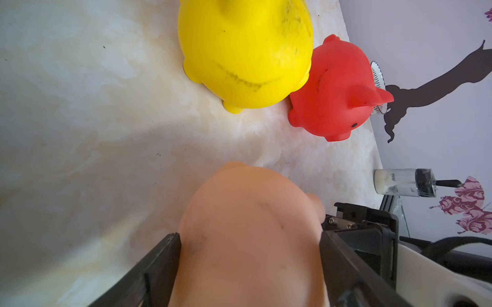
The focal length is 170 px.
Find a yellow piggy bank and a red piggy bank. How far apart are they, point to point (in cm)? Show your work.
Yellow piggy bank: at (246, 42), depth ≈ 10.8 cm
Red piggy bank: at (339, 96), depth ≈ 19.7 cm
Gap across the image ≈ 10.6 cm
Depth gap = 19.7 - 10.8 = 8.9 cm
Straight-line distance = sqrt(gap across the image^2 + depth gap^2) = sqrt(10.6^2 + 8.9^2) = 13.8 cm
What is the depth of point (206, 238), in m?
0.087
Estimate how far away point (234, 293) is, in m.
0.076
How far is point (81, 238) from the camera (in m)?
0.110
